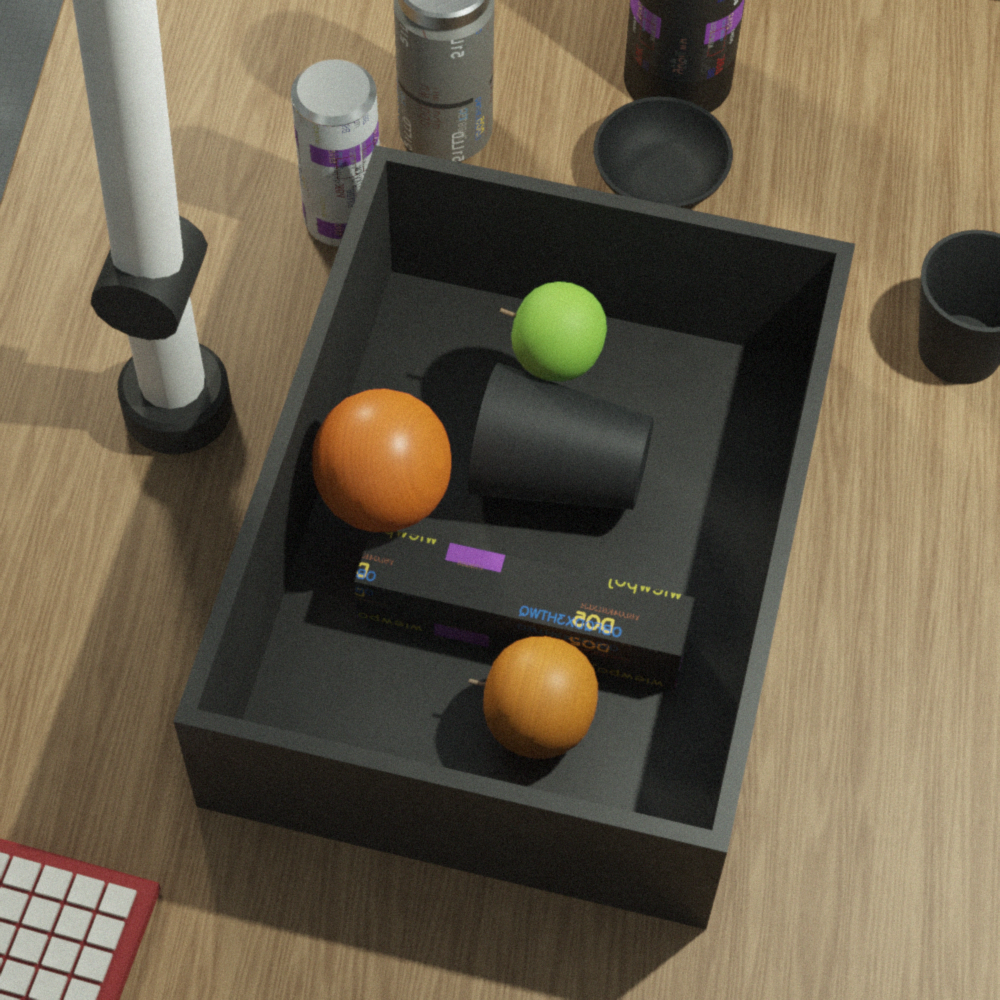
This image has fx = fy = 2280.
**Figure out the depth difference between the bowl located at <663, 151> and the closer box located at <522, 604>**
0.22 m

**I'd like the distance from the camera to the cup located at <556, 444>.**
1.35 m

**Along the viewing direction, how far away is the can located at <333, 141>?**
1.41 m

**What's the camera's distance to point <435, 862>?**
1.30 m

